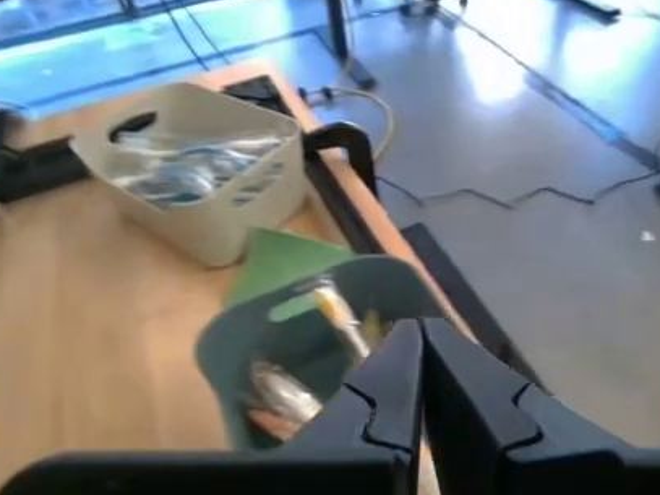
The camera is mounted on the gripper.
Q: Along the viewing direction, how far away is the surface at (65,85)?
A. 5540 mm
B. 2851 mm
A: B
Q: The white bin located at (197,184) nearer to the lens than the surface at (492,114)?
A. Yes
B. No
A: A
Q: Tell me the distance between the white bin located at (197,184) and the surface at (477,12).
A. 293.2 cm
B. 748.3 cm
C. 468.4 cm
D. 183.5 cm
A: A
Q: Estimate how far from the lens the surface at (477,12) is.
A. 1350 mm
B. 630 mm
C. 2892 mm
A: C
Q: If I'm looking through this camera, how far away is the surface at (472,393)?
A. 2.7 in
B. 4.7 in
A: A
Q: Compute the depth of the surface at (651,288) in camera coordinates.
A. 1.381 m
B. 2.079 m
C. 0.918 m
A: A
